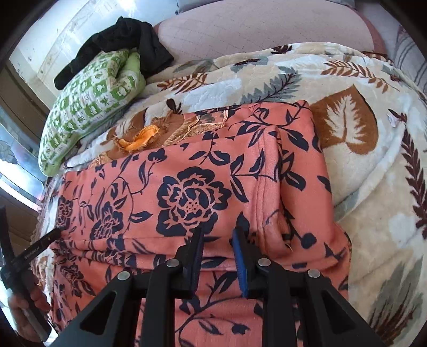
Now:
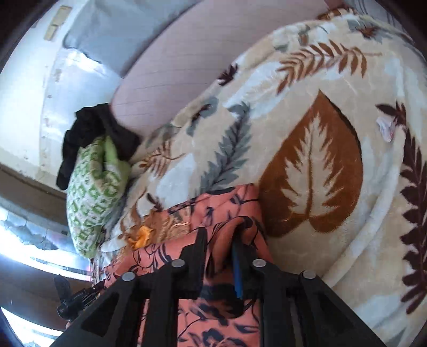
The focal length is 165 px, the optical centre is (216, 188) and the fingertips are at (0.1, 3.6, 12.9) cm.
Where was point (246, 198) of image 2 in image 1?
[305, 106]
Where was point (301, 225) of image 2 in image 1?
[340, 144]
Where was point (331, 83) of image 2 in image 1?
[362, 85]
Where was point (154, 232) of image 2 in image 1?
[165, 131]
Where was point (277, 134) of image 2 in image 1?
[321, 92]
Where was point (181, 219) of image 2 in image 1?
[212, 120]
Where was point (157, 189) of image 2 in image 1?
[184, 97]
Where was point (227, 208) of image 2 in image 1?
[286, 108]
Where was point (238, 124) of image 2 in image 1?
[290, 75]
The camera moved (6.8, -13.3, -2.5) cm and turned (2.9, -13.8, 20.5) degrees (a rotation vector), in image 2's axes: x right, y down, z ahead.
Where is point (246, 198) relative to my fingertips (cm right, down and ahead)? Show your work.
In image 1: (305, 106)
Lens distortion: too large to triangulate
Depth ≈ 15.8 cm
Right of the camera = (x - centre x) × depth / focal length = (246 - 216) × 15.8 / 165 = 2.9 cm
Down from the camera = (y - centre y) × depth / focal length = (198 - 188) × 15.8 / 165 = 1.0 cm
From the fingertips = (right, down, depth) - fingertips = (2.9, 1.0, 15.8) - (0.1, 3.6, 12.9) = (2.8, -2.6, 2.9) cm
Between the fingers? no
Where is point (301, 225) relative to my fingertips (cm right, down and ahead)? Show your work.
In image 1: (340, 144)
Lens distortion: too large to triangulate
Depth ≈ 13.9 cm
Right of the camera ≈ 8.2 cm
Down from the camera ≈ 3.5 cm
From the fingertips = (right, down, depth) - fingertips = (8.2, 3.5, 13.9) - (0.1, 3.6, 12.9) = (8.1, -0.1, 1.0) cm
Between the fingers? no
